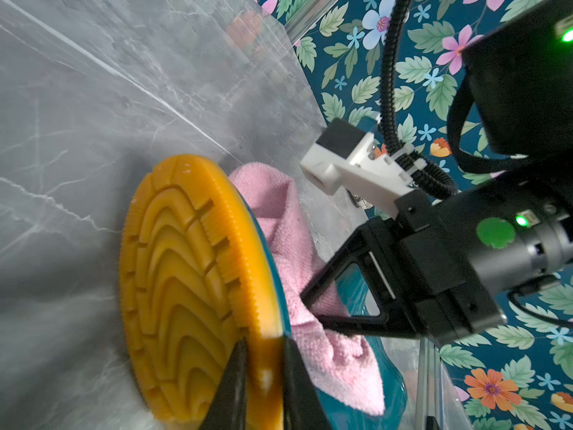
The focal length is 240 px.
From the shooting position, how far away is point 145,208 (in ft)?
0.378

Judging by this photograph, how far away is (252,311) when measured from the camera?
0.079m

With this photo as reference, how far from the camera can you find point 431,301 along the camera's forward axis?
0.136 m

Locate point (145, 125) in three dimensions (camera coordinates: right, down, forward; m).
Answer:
(-0.107, -0.063, 0.175)

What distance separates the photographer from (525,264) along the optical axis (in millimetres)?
141

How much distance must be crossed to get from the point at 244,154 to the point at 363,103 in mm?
425

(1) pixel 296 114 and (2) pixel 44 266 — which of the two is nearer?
(2) pixel 44 266

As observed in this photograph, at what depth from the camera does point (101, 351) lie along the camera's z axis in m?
0.117

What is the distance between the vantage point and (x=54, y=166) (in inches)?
4.75

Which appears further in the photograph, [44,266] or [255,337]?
[44,266]

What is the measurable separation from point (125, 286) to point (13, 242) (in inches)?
1.99

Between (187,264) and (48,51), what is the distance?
16.2cm

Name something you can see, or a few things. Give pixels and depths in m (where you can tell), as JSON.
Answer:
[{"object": "orange-yellow sole", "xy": [178, 290], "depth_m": 0.101}, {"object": "pink cloth", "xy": [282, 224]}]

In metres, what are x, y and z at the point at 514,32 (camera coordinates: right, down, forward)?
(0.093, -0.070, 0.106)

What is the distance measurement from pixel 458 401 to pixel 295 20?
913 millimetres

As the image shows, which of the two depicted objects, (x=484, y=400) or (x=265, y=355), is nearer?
(x=265, y=355)

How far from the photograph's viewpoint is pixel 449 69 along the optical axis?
495 mm

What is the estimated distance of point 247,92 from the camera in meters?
0.321
